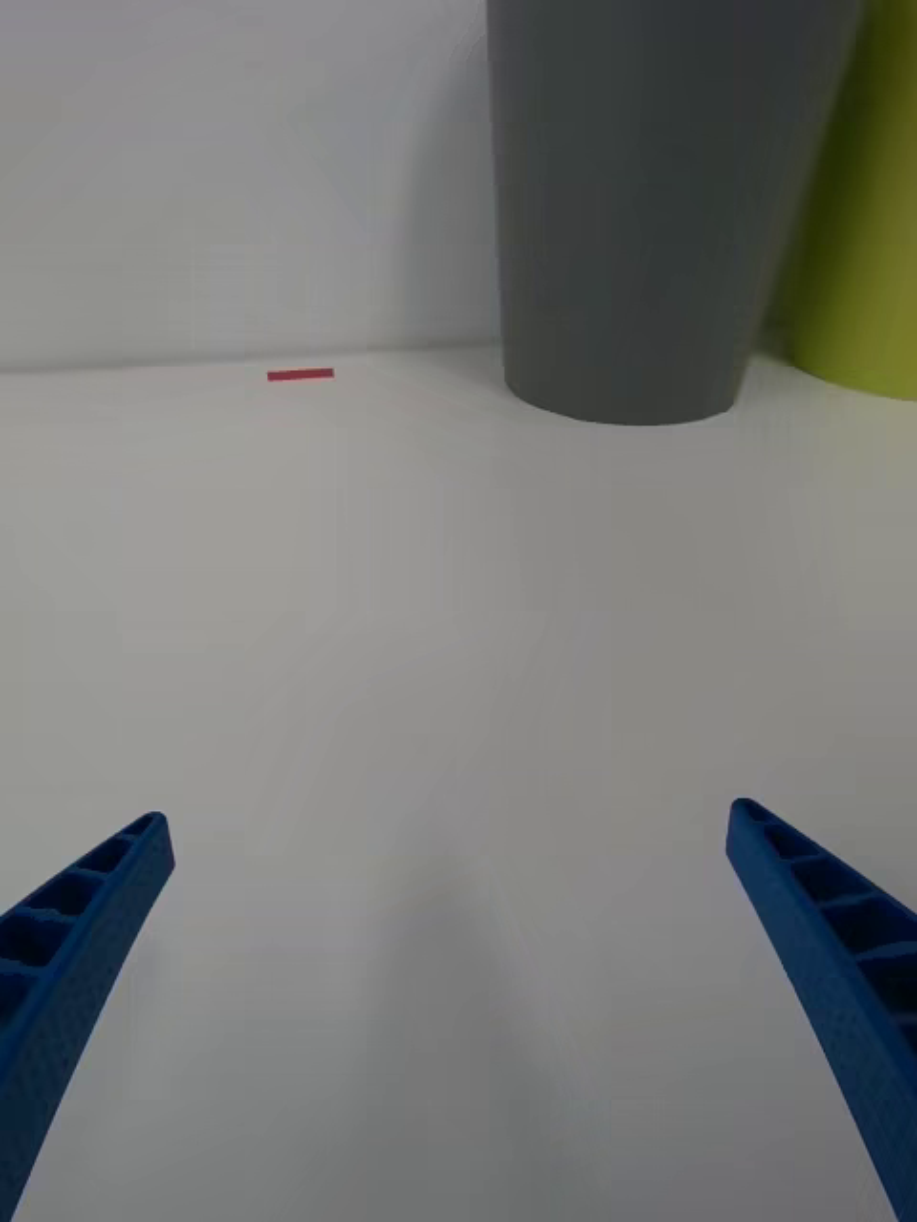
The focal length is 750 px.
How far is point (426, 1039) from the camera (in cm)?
15.5
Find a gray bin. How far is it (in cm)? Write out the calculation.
Position in the image: (648, 201)
Endpoints: (497, 211), (793, 211)
Size in the image = 793 - 497 = 296 px
Physical size ≈ 16.1 cm
Depth = focal length × physical size / size in the image = 750 × 16.1 / 296 = 40.8 cm
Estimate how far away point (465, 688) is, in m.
0.254
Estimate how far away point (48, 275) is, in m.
0.505
